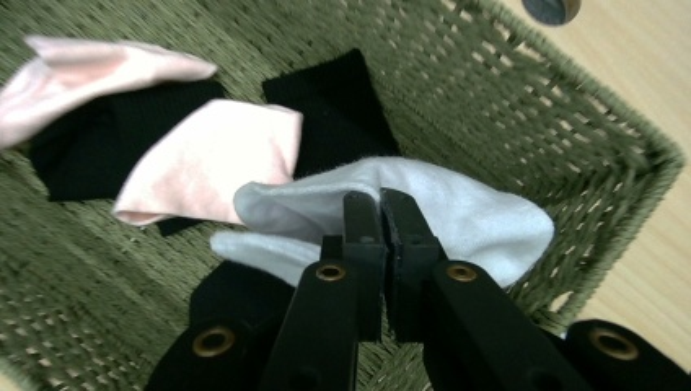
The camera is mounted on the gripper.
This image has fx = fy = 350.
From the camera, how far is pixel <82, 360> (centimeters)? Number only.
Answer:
19.5
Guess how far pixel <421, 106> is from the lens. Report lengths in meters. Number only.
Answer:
0.247
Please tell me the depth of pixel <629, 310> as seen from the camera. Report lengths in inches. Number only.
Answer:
10.2
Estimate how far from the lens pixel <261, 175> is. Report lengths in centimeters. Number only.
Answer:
22.5
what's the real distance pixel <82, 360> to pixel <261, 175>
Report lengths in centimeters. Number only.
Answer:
14.4
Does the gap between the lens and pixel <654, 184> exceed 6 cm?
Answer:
Yes
